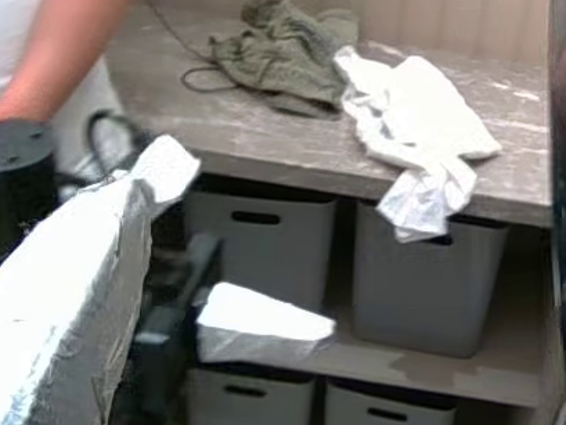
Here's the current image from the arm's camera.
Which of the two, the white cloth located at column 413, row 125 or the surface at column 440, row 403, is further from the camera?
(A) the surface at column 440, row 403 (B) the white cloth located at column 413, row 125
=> A
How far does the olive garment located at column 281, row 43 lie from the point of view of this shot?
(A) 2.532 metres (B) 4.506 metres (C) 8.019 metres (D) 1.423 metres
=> D
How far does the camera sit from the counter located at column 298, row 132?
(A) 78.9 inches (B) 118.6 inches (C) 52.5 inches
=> C
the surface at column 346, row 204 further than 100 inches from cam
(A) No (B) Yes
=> A
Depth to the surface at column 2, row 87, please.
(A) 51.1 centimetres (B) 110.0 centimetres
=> B
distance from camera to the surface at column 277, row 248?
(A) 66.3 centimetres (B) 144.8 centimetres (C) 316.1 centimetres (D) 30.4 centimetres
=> B
